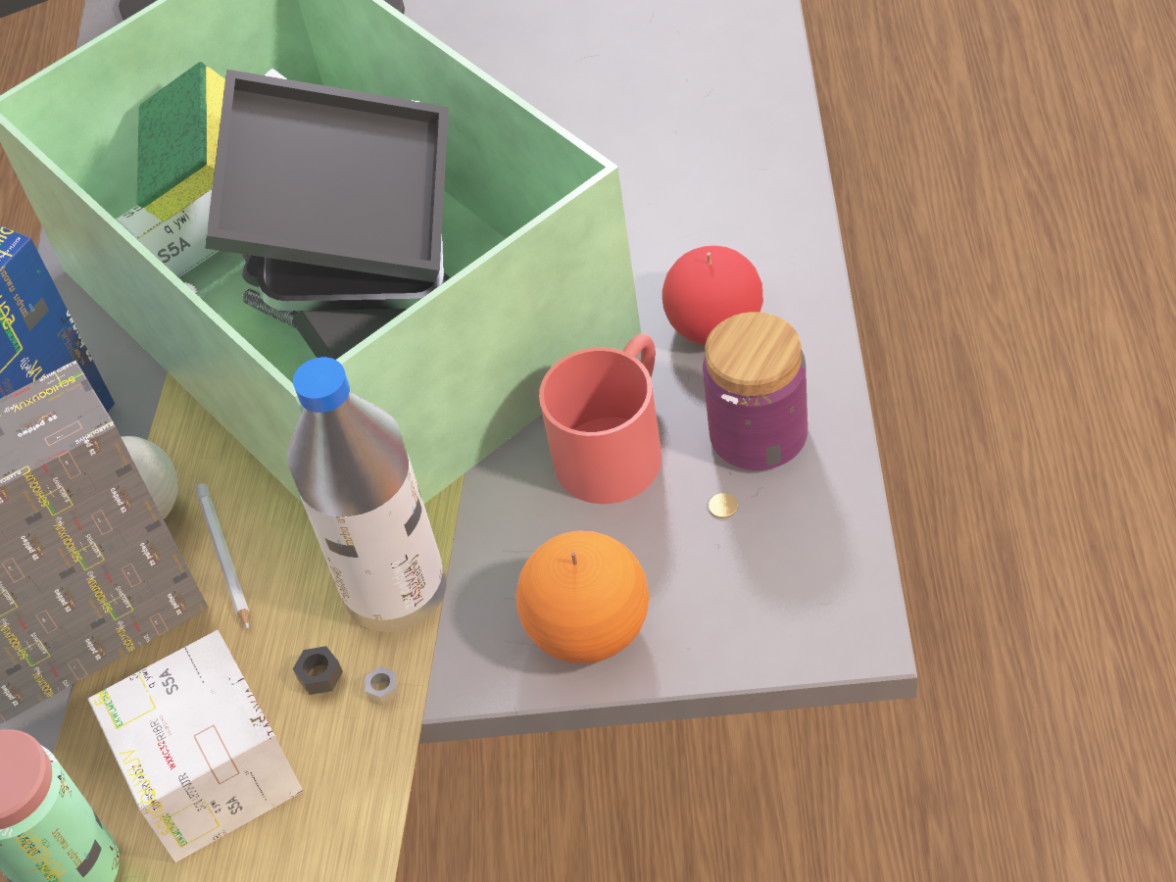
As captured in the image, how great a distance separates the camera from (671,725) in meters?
1.98

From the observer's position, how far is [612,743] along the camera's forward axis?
197.3 centimetres

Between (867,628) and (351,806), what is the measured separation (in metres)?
0.34

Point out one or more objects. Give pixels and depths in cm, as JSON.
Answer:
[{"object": "jar", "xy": [756, 391], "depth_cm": 118.0}, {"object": "mug", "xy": [602, 405], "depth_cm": 127.6}]

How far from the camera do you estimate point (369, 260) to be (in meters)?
1.20

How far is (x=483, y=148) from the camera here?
52.42 inches

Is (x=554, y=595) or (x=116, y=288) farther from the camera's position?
(x=116, y=288)

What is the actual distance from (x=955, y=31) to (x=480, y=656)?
1.67 m

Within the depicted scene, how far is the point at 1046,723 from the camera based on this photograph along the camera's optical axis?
1929mm

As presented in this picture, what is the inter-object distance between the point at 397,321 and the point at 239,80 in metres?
0.23

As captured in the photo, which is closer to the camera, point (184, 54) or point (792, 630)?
point (792, 630)

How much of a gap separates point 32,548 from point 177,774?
16.2cm

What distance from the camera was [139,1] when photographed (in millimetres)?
1618

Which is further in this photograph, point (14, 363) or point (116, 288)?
point (116, 288)

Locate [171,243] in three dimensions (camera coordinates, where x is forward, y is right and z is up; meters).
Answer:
(1.371, -0.307, 0.146)

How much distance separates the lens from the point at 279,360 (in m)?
1.35

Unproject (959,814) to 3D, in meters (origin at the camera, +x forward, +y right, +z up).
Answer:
(1.879, 0.376, -0.378)

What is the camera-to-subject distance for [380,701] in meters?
1.17
